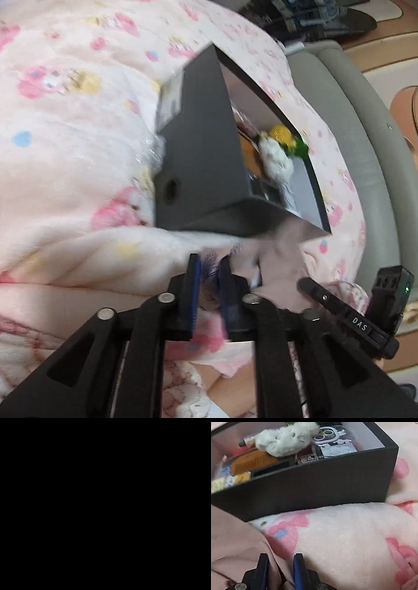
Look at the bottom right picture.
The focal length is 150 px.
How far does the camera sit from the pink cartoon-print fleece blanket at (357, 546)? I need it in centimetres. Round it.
Approx. 12 centimetres.

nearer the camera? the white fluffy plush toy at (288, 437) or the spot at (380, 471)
The spot at (380, 471).

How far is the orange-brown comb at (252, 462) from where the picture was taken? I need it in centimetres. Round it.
Approx. 24 centimetres.

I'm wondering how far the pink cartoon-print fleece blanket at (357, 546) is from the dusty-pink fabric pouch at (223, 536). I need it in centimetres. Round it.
Approx. 13 centimetres.

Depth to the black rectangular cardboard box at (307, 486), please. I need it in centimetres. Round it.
Approx. 14 centimetres.

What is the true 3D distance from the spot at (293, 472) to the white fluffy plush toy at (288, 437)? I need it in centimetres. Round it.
Approx. 10 centimetres.

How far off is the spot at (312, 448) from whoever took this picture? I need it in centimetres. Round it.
Approx. 22 centimetres.

